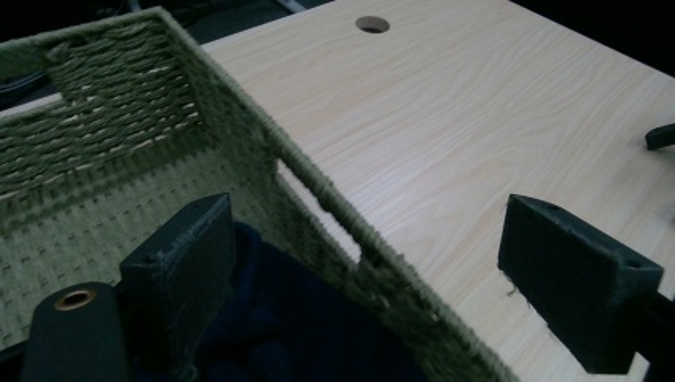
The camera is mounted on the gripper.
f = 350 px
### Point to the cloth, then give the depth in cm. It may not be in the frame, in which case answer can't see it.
x=295, y=327, 19.5 centimeters

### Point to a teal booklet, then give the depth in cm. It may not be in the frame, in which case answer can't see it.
can't see it

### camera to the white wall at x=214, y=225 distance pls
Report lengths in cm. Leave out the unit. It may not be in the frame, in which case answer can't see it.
can't see it

